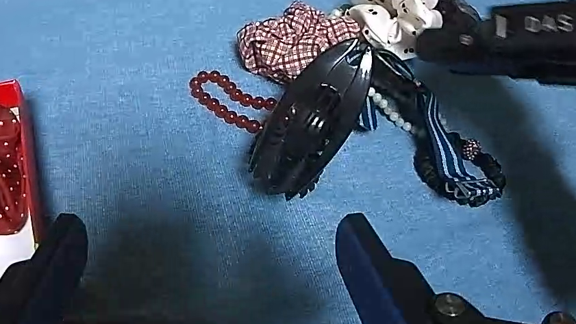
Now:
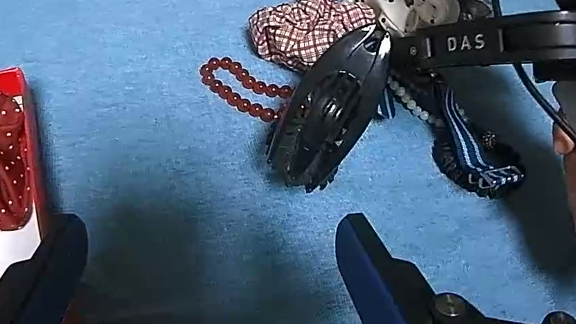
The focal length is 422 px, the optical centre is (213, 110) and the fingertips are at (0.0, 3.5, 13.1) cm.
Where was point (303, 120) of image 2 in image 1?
[286, 131]
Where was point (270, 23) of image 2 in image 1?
[257, 38]
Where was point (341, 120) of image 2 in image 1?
[323, 130]
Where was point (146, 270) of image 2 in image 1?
[135, 274]
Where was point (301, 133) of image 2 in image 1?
[284, 143]
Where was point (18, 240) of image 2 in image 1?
[14, 244]
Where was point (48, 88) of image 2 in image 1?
[44, 100]
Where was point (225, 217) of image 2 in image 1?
[210, 224]
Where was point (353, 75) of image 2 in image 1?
[335, 87]
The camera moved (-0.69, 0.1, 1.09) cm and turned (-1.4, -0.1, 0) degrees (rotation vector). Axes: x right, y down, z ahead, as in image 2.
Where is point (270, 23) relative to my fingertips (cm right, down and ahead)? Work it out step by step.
Same point in image 1: (257, 38)
Lens distortion: too large to triangulate
Depth ~ 26.0 cm
Right of the camera ~ 3.6 cm
Down from the camera ~ -5.5 cm
Offset = (right, down, depth) - fingertips = (3.6, -5.5, 26.0) - (0.0, 3.5, 13.1) = (3.6, -9.0, 12.9) cm
Would closing now pinch that exact spot? no
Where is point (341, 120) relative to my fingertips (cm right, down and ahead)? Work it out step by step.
Same point in image 1: (323, 130)
Lens distortion: too large to triangulate
Depth ~ 19.9 cm
Right of the camera ~ 6.2 cm
Down from the camera ~ 0.5 cm
Offset = (right, down, depth) - fingertips = (6.2, 0.5, 19.9) - (0.0, 3.5, 13.1) = (6.2, -3.0, 6.8) cm
Would closing now pinch that exact spot? no
